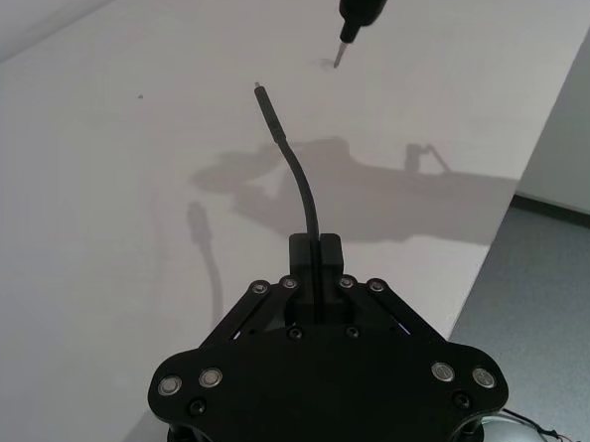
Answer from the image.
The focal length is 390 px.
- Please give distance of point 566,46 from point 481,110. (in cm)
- 15.4 cm
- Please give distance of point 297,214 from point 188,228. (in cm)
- 8.6 cm
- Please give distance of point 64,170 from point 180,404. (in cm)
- 31.6 cm
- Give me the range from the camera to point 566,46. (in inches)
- Approximately 16.1 in.
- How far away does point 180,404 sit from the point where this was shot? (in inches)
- That's 3.8 in.
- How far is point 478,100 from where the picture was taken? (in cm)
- Around 36.5 cm.
